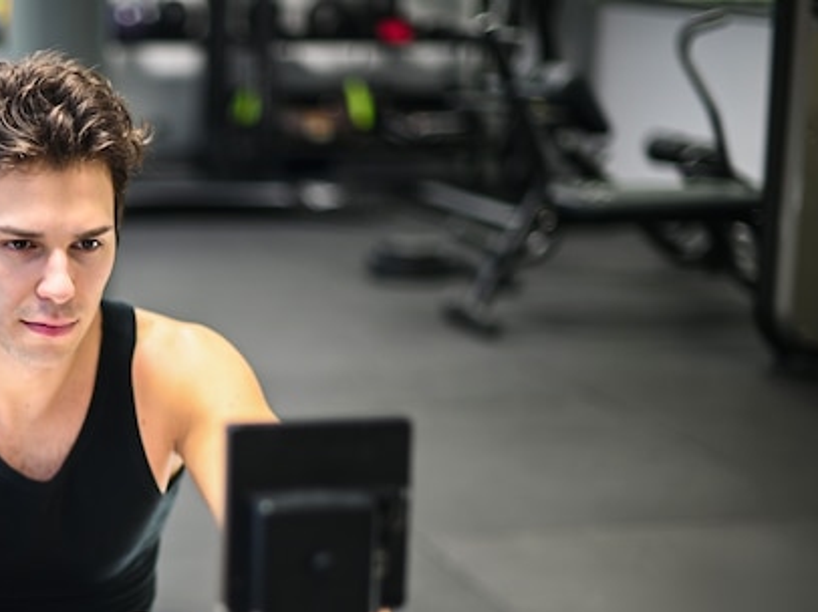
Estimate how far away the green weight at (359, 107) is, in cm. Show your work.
Endpoints: (356, 77), (364, 131)
Real span ~ 23.5 cm
Span in pixels = sqrt((364 - 356)**2 + (131 - 77)**2) = 55 px
Focal length ~ 1860 px
Distance from the camera = focal length * real span / span in pixels = 1860 * 23.5 / 55 = 794.7 cm
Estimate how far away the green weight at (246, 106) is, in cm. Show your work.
Endpoints: (245, 86), (245, 127)
Real span ~ 17.6 cm
Span in pixels = 127 - 86 = 41 px
Distance from the camera = focal length * real span / span in pixels = 1860 * 17.6 / 41 = 798.4 cm
